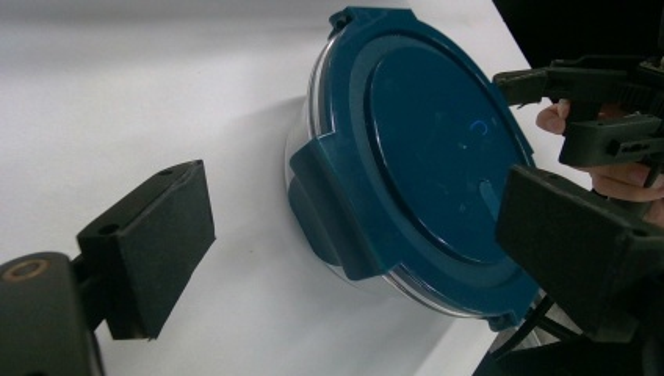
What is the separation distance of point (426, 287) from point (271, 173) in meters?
0.098

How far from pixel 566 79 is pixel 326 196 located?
20.9cm

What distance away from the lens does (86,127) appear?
0.445ft

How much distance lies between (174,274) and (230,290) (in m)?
0.071

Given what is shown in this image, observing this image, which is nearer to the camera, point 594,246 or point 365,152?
point 594,246

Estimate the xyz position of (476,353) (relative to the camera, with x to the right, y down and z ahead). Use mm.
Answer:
(96, 109, 223)

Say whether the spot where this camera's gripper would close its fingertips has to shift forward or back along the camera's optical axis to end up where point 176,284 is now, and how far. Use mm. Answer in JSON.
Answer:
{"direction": "back", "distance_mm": 32}

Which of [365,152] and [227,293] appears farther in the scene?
[227,293]

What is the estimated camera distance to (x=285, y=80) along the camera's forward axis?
0.206 meters

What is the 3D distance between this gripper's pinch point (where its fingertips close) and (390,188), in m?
0.018

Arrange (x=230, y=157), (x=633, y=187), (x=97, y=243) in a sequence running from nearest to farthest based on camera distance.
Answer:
1. (x=97, y=243)
2. (x=230, y=157)
3. (x=633, y=187)

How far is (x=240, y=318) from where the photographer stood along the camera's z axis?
145 millimetres

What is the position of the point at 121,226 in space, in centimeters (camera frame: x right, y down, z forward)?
(-4.0, 0.7, 6.4)

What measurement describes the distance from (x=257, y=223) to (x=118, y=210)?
0.313 ft

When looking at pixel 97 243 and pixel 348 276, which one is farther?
pixel 348 276

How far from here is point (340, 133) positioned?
0.391 ft

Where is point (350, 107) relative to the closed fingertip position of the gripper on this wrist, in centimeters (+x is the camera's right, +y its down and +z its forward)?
(-0.3, -3.8, 1.3)

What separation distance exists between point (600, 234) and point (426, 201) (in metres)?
0.066

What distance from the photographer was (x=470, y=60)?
190 mm

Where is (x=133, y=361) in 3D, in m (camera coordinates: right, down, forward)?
(-0.070, 0.061, 0.120)

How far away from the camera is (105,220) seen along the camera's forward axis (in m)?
0.067

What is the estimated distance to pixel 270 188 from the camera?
0.576ft

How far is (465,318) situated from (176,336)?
181 millimetres

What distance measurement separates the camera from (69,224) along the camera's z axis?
0.122m

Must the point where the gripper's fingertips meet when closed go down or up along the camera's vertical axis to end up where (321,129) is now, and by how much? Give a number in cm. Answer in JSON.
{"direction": "up", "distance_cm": 2.8}

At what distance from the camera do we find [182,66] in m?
0.169

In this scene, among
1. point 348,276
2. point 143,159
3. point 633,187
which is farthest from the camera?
point 633,187
